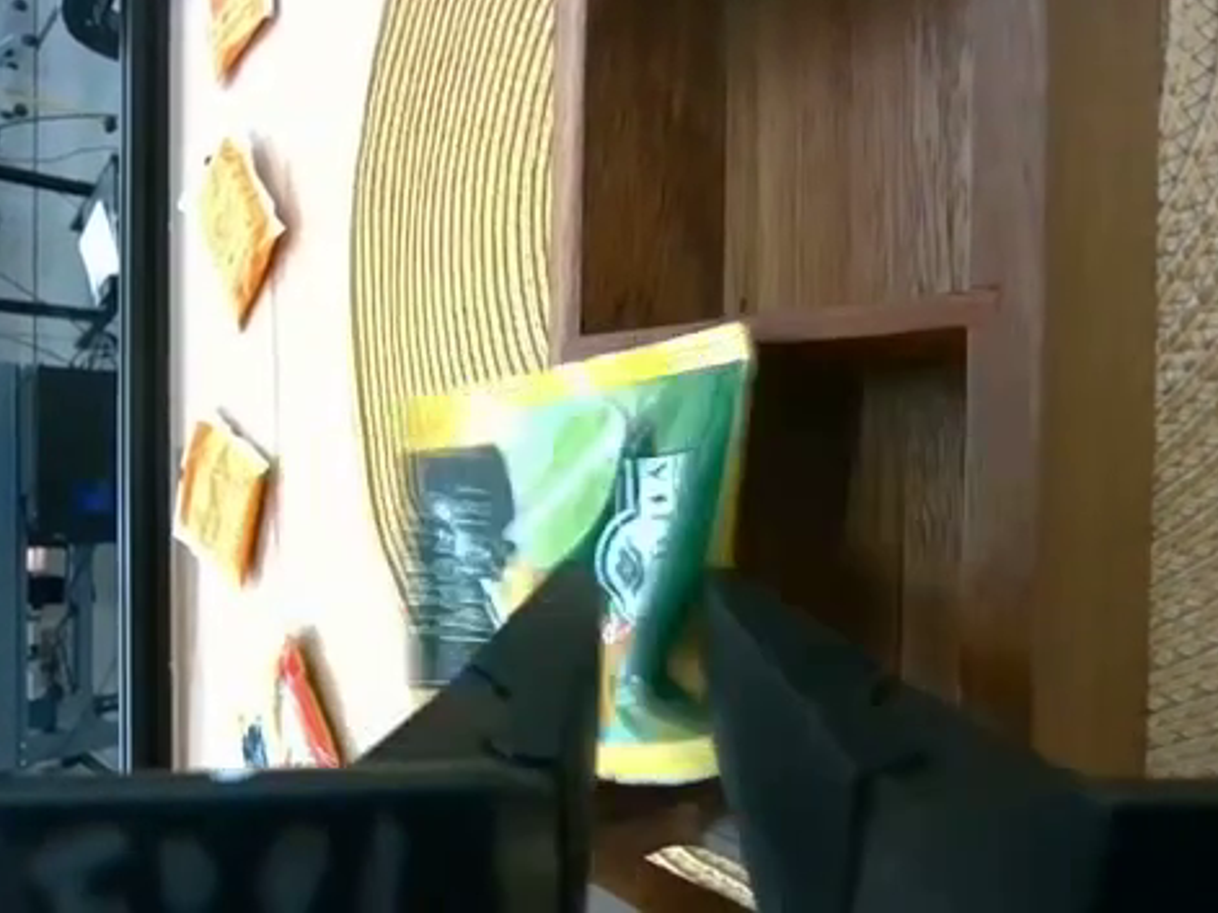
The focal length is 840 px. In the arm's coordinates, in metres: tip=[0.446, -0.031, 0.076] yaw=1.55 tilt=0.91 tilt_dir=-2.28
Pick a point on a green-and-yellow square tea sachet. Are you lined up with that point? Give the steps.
Green-and-yellow square tea sachet: at (575, 565)
Where the gripper would land if it went straight down: (658, 601)
Error right in the image ≈ -0.004 m
Error up in the image ≈ 0.005 m
Image right, in the arm's axes = (cos(yaw), sin(yaw)) = (cos(1.55), sin(1.55)) = (0.021, 1.000)
Image up, in the arm's axes = (-sin(yaw), cos(yaw)) = (-1.000, 0.021)
Move = error right × image right + error up × image up = -0.004 × (0.021, 1.000) + 0.005 × (-1.000, 0.021) = (-0.005, -0.004) m
Target = tip + move = (0.446, -0.031) + (-0.005, -0.004) = (0.441, -0.035) m
Distance to move = √((-0.005)² + (-0.004)²) = 0.006 m
Lined up (within 0.02 m)? 0.006 < 0.02, so yes
